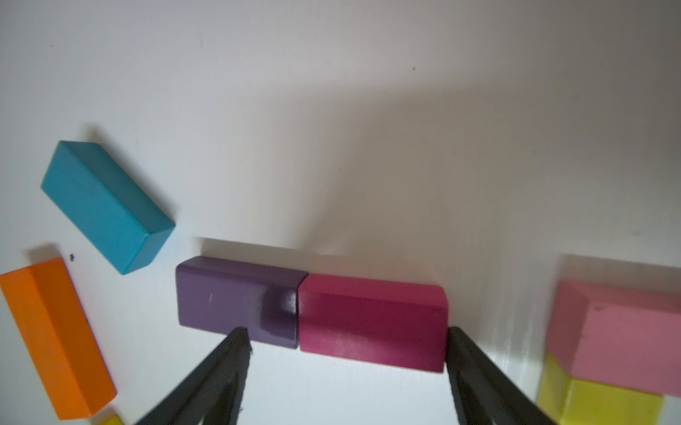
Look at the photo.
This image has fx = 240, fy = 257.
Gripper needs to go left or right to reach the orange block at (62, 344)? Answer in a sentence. For alignment with the orange block at (62, 344), the direction of travel is left.
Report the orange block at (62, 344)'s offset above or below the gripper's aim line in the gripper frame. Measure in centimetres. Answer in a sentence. The up/down offset of the orange block at (62, 344) from the tool axis, in the end effector's frame, is 3.5 centimetres down.
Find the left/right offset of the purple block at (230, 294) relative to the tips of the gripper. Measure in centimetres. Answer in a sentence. Compared with the fingertips, the purple block at (230, 294) sits off to the side by 4.9 centimetres to the left.
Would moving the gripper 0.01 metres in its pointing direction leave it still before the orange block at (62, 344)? Yep.
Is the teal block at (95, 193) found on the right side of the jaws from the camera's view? Nope.
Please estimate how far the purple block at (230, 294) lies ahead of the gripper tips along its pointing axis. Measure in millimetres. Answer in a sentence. The fingertips would come level with the purple block at (230, 294) after a forward move of 15 millimetres.
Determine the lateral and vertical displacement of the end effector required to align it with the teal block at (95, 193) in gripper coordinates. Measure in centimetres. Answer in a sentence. Aligning the claw with the teal block at (95, 193) in the end effector's frame takes 11.4 centimetres to the left and 4.5 centimetres up.
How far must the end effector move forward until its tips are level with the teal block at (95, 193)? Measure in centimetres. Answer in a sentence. Moving straight along its axis, the tool tip reaches the level of the teal block at (95, 193) after 3.8 centimetres.
